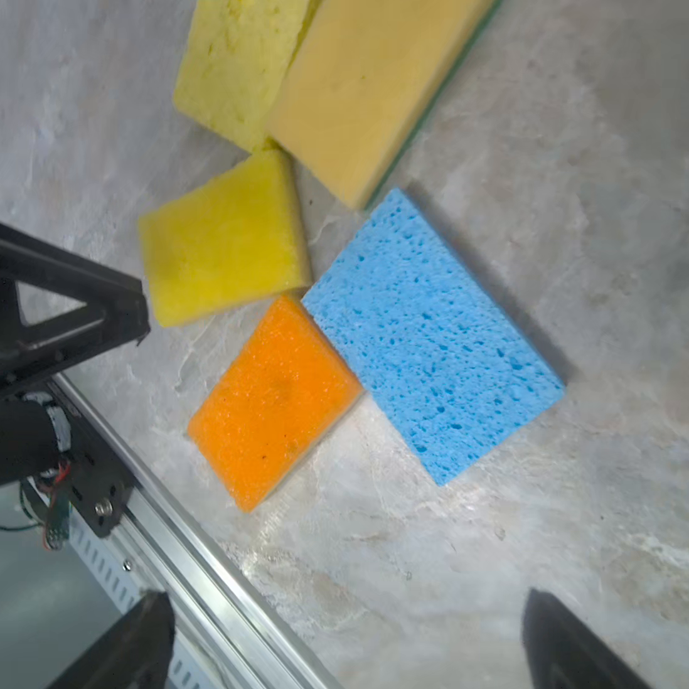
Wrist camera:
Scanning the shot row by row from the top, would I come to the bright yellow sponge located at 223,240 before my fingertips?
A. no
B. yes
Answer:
B.
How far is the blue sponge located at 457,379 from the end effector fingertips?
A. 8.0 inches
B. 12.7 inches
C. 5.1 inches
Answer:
C.
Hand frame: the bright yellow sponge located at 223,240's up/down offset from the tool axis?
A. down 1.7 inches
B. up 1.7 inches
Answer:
B.
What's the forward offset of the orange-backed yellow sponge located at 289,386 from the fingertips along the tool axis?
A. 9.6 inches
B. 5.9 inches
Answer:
B.
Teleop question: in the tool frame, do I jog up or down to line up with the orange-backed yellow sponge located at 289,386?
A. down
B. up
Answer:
A.
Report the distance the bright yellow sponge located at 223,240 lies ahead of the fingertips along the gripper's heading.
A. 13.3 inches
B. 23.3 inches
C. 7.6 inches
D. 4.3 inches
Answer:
C.
